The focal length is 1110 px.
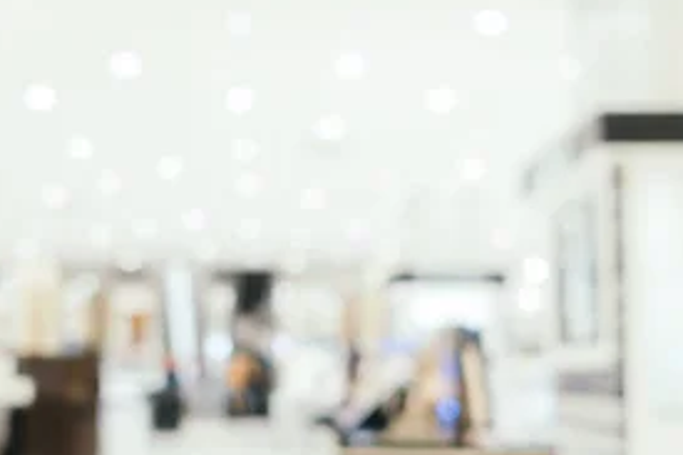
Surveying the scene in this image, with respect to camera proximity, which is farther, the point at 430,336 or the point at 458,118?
the point at 458,118

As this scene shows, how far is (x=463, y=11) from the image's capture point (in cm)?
822

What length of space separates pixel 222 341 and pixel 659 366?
19.1 metres

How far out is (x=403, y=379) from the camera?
12.6 feet

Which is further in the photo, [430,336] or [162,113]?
[162,113]

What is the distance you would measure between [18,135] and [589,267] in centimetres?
749

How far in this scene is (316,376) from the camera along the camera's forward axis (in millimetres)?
10253

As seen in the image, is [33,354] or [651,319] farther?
[33,354]

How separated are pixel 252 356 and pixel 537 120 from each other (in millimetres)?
13745

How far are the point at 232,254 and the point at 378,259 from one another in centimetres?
318

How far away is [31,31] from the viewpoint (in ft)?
28.2

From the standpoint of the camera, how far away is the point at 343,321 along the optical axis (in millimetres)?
24581

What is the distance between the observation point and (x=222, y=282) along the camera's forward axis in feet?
82.0

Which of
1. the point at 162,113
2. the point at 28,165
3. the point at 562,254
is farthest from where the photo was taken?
the point at 28,165

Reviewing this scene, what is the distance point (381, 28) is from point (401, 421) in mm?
5406

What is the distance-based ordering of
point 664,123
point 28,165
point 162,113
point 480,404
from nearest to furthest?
point 480,404, point 664,123, point 162,113, point 28,165

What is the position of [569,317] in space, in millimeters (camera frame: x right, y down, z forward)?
(1493, 595, 7470)

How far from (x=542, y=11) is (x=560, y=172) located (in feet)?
5.12

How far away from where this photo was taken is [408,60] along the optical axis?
31.2 ft

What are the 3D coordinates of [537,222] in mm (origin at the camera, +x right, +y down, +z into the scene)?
(3146, -60, 18428)

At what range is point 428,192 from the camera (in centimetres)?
1632

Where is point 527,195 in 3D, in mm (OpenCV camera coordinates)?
(1321, -222, 8163)

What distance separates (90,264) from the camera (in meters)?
24.2
